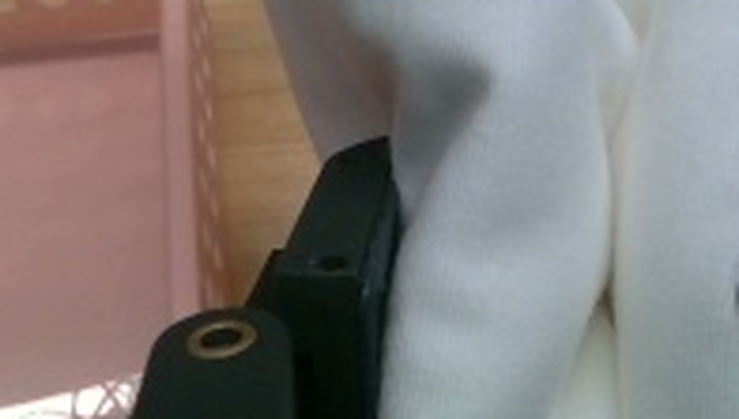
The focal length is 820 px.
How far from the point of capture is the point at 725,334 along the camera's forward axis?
0.235 ft

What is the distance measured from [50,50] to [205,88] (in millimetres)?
75

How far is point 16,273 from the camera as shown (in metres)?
0.249

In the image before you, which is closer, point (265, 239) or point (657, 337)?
point (657, 337)

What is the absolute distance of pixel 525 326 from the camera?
0.227 ft

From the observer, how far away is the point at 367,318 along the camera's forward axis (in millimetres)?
74

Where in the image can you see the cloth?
(567, 81)

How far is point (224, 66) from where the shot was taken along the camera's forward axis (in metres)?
0.274

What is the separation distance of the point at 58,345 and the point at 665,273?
0.202 m

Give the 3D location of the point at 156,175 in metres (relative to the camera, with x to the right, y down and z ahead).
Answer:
(-0.063, -0.011, 0.257)

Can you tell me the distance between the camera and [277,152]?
0.854 feet

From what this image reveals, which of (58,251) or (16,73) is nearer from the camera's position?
(58,251)

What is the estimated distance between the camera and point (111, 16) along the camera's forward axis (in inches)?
10.49

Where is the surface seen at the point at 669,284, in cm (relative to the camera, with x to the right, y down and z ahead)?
(2.8, 0.7, 7.4)

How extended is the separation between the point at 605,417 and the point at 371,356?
23 millimetres

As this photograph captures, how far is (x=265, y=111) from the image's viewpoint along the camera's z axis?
0.266 meters

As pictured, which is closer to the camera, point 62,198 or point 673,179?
point 673,179
